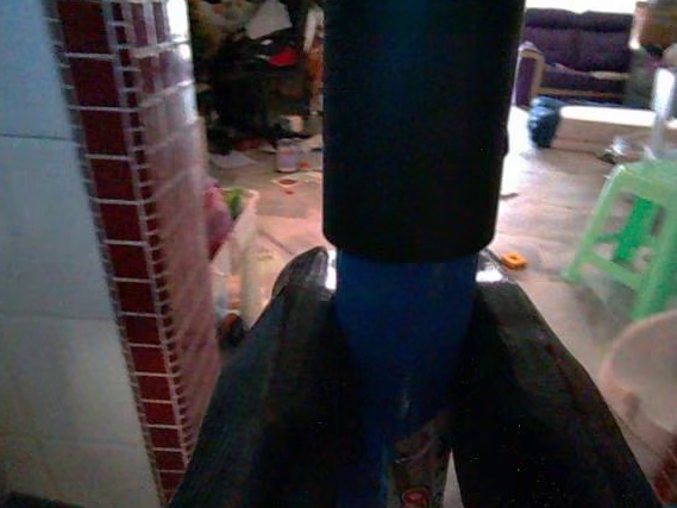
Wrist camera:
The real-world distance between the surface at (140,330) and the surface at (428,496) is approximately 23.6in.
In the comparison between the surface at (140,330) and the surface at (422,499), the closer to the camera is the surface at (422,499).
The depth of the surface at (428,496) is 3.3in.
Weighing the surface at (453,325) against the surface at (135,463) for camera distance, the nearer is the surface at (453,325).
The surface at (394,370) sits 2.7in from the camera.
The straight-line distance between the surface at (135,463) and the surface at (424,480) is 32.6in.
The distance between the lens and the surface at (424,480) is 3.2in.
